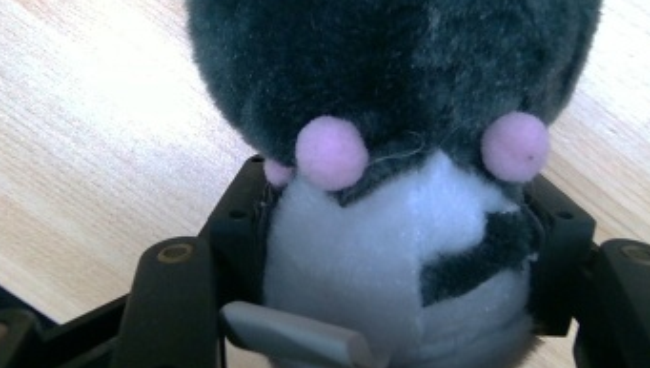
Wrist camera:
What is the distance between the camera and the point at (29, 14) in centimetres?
14.0 cm.
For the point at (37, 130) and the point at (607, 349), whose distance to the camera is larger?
The point at (37, 130).
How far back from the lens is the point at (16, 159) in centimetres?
15.0 cm.
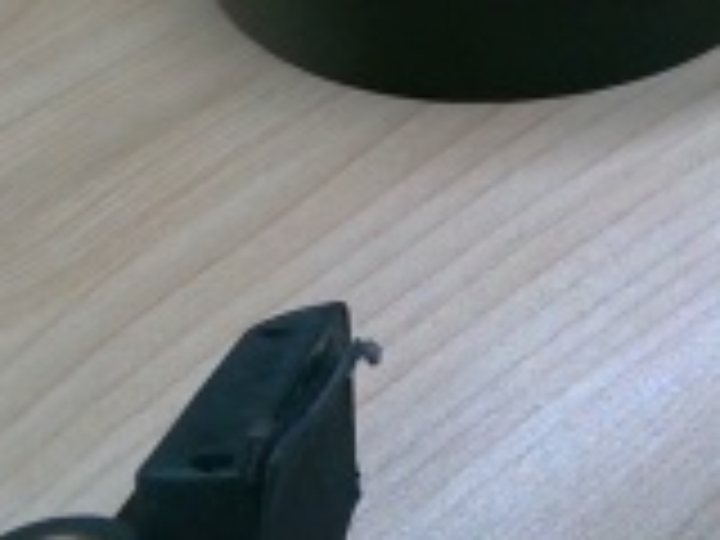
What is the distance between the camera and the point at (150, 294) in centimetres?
18.0 cm.
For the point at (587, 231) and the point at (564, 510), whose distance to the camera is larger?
The point at (587, 231).
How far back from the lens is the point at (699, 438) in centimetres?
14.3 cm.
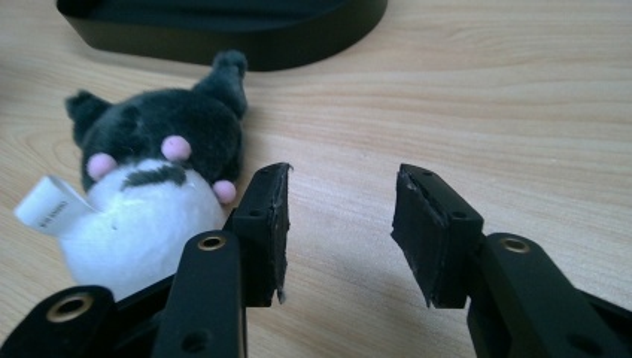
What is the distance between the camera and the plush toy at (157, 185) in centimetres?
11.4 cm.
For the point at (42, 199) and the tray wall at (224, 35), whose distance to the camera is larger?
The tray wall at (224, 35).
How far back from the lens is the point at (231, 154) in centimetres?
14.8 cm.
